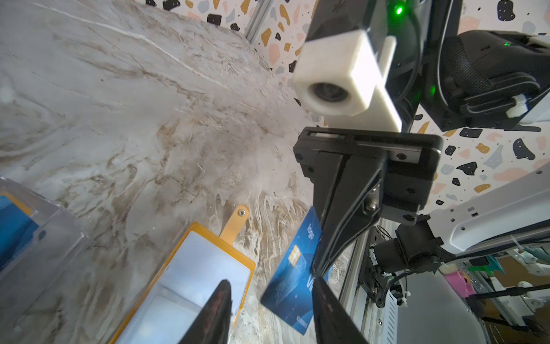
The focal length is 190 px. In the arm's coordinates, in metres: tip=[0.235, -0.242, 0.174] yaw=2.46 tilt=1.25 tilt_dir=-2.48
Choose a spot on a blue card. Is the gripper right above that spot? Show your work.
Blue card: pixel (293, 268)
Spot straight below the gripper: (182, 329)
Error right in the image ≈ 0.024 m
Error up in the image ≈ 0.017 m
Image right, in the arm's axes = (cos(yaw), sin(yaw)) = (cos(2.46), sin(2.46)) = (-0.777, 0.630)
Image up, in the arm's axes = (-sin(yaw), cos(yaw)) = (-0.630, -0.777)
Move = error right × image right + error up × image up = 0.024 × (-0.777, 0.630) + 0.017 × (-0.630, -0.777) = (-0.029, 0.002) m
Target = tip + move = (0.235, -0.242) + (-0.029, 0.002) = (0.206, -0.240) m
Length of the move = √((-0.029)² + 0.002²) = 0.029 m
Lined up (within 0.02 m)? 0.029 ≥ 0.02, so no
